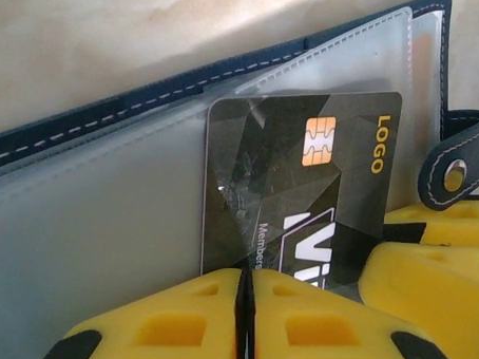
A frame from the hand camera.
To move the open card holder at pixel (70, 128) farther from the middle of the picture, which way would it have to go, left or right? left
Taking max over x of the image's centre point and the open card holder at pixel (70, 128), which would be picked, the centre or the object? the centre
